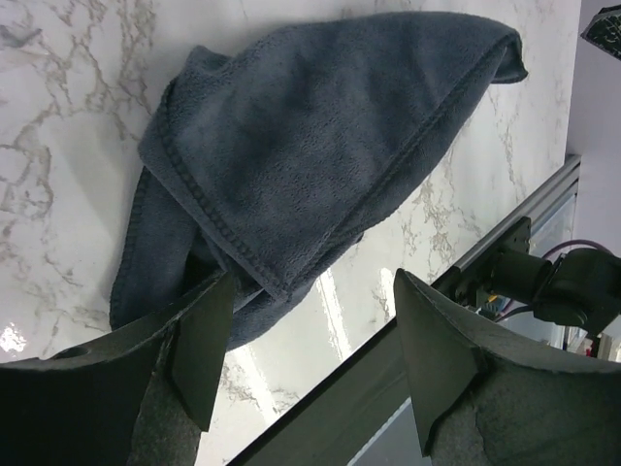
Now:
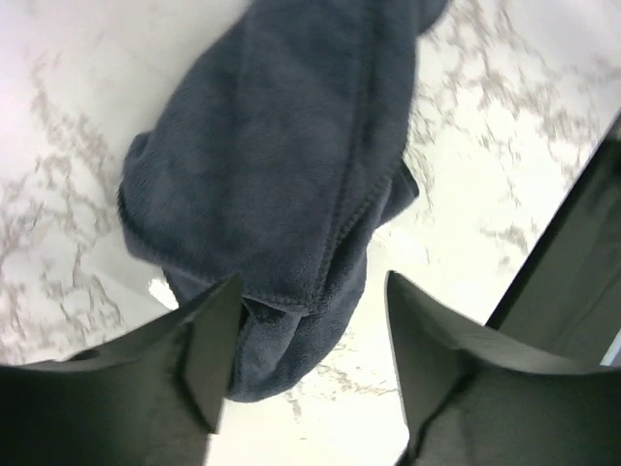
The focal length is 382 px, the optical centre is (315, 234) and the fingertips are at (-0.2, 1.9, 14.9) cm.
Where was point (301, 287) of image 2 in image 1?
[284, 275]
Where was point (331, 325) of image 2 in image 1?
[265, 319]
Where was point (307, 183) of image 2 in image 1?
[329, 191]
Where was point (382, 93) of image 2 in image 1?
[414, 162]
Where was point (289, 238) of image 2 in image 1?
[290, 227]
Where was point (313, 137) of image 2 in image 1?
[353, 159]
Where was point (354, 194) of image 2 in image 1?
[355, 221]
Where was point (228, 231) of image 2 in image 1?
[244, 191]
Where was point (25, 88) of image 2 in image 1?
out of view
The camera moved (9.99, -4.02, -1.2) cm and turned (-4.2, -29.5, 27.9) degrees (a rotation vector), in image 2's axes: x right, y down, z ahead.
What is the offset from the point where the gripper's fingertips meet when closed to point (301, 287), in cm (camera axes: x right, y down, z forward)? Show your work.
Match in image 1: (284, 275)
Lens distortion: small
With the camera's turn undone = (284, 275) rotated by (4.2, 29.5, -27.9) degrees = (502, 210)
Shift in x = 502 − 301 = 201 px
Pixels from centre = 502 − 315 = 187 px
Depth = (focal length × move right − pixels from centre × move ahead) ÷ shift = (382 × 9.99 − 187 × (-1.2)) ÷ 201 = (3816.18 − (-224.4)) ÷ 201 = 4040.58 ÷ 201 = 20.1 cm
Right of the camera = (x − centre x) × depth ÷ focal length = (301 − 315) × 20.1 ÷ 382 = -0.7 cm
Down from the camera = (y − centre y) × depth ÷ focal length = (287 − 234) × 20.1 ÷ 382 = 2.8 cm
Offset = (right, down, depth) − fingertips = (-0.7, 2.8, 20.1) − (-0.2, 1.9, 14.9) = (-0.5, 0.9, 5.2) cm
Between the fingers? no
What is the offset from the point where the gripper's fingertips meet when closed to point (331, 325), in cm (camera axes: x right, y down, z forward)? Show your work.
Match in image 1: (265, 319)
Lens distortion: small
With the camera's turn undone = (265, 319) rotated by (4.2, 29.5, -27.9) degrees = (505, 261)
Shift in x = 505 − 331 = 174 px
Pixels from centre = 505 − 315 = 190 px
Depth = (focal length × move right − pixels from centre × move ahead) ÷ shift = (382 × 9.99 − 190 × (-1.2)) ÷ 174 = (3816.18 − (-228)) ÷ 174 = 4044.18 ÷ 174 = 23.2 cm
Right of the camera = (x − centre x) × depth ÷ focal length = (331 − 315) × 23.2 ÷ 382 = 1.0 cm
Down from the camera = (y − centre y) × depth ÷ focal length = (325 − 234) × 23.2 ÷ 382 = 5.5 cm
Offset = (right, down, depth) − fingertips = (1.0, 5.5, 23.2) − (-0.2, 1.9, 14.9) = (1.2, 3.6, 8.3) cm
Between the fingers? no
